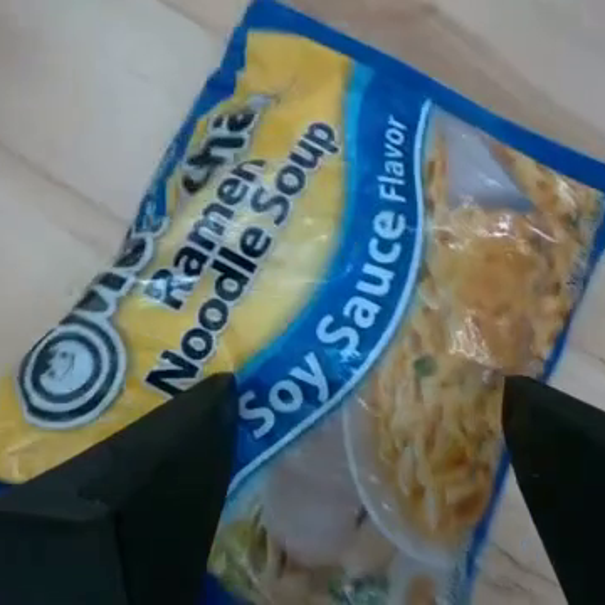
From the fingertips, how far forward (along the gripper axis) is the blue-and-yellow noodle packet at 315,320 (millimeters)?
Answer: 12 millimeters
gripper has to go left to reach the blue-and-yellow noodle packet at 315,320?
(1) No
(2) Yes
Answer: 2
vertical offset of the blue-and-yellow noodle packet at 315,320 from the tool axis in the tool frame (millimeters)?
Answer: Up by 12 millimeters
